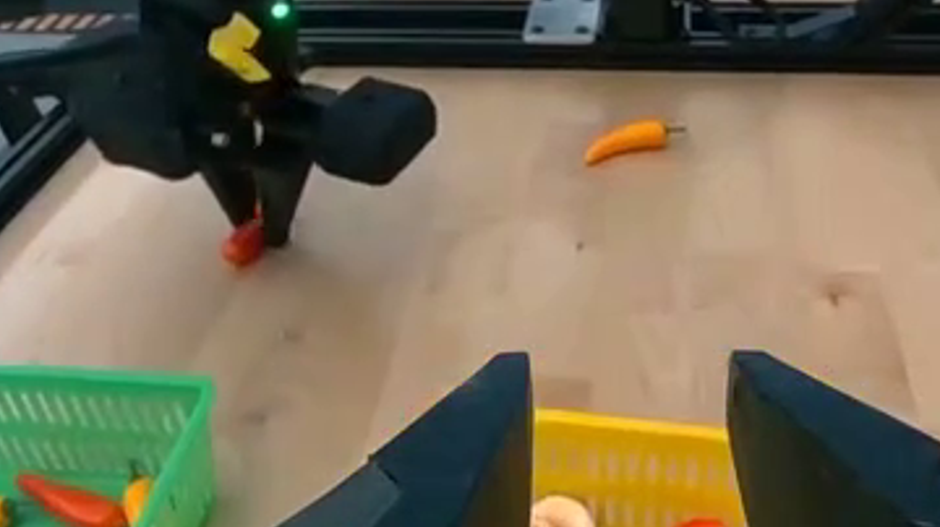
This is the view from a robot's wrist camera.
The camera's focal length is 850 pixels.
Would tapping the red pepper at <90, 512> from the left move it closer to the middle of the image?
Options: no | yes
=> yes
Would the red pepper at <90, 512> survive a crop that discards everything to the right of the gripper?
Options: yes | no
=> yes
